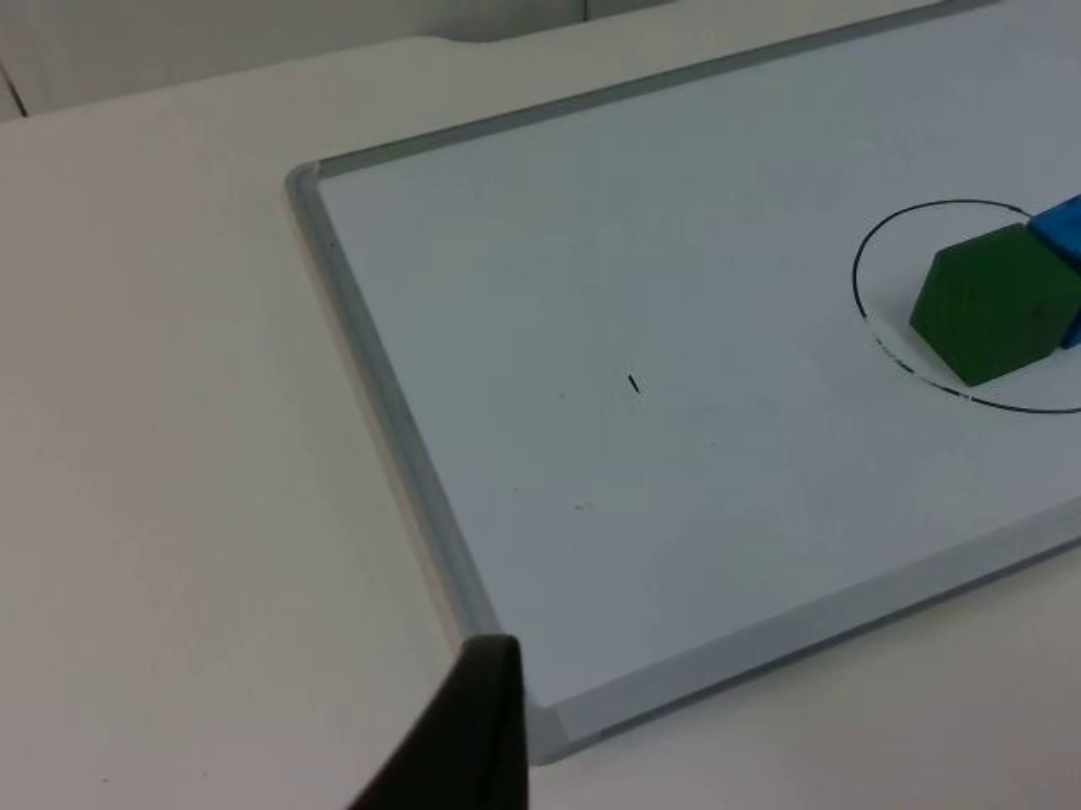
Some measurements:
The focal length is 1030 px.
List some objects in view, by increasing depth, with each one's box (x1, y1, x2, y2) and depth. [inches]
1. green block: [910, 224, 1081, 386]; 18.5 in
2. whiteboard: [291, 0, 1081, 761]; 19.1 in

